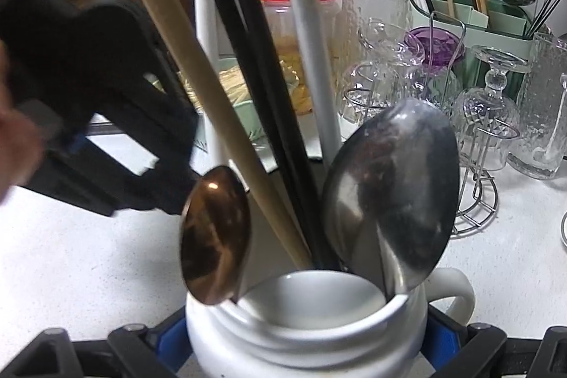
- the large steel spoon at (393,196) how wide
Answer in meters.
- 0.032m
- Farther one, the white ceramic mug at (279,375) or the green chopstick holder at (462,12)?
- the green chopstick holder
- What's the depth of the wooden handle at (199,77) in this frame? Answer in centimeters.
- 7.5cm
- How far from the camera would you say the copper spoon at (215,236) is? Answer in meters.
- 0.076m
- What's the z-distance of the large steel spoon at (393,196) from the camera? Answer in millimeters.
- 79mm
